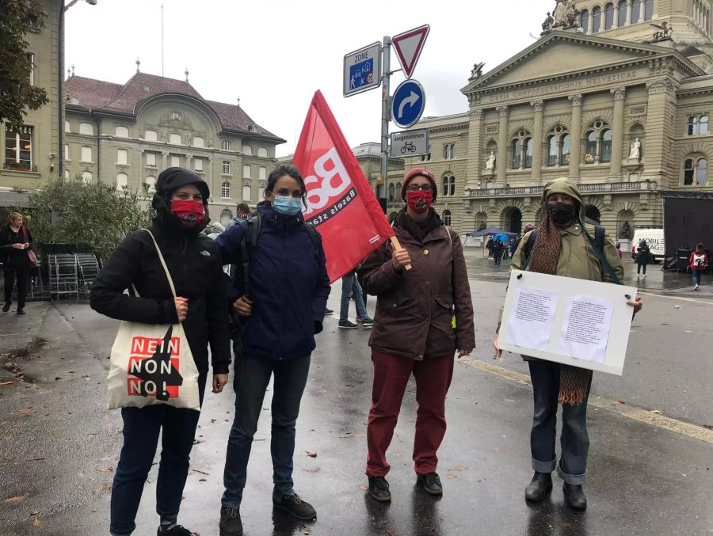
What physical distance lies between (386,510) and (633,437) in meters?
2.54

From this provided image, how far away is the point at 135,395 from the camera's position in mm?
2779

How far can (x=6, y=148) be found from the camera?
24.5m

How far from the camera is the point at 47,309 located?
1216 cm

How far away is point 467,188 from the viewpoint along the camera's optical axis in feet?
211

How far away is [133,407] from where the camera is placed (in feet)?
9.50

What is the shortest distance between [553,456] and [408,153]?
5.75 metres

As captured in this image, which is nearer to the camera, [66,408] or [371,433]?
[371,433]

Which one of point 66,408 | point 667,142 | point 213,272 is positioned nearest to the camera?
point 213,272

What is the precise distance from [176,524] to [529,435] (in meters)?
3.08

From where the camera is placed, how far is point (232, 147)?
74.8 metres

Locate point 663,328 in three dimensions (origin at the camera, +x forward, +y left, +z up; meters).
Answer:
(10.97, -5.94, -1.17)

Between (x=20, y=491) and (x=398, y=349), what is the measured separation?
266cm

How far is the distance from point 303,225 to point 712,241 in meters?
30.0

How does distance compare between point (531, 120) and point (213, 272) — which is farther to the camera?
point (531, 120)

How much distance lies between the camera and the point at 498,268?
31578 mm

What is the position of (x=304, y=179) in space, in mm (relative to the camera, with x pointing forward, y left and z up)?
(4148, 380, 650)

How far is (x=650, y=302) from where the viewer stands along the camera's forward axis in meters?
15.6

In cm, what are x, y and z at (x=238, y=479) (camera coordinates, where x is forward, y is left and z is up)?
(334, 70, -125)

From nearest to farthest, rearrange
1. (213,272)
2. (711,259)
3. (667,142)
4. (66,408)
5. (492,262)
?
(213,272)
(66,408)
(711,259)
(492,262)
(667,142)

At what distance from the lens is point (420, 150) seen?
8.62 m

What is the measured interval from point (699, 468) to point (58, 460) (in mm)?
4784

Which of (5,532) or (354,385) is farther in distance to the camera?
(354,385)
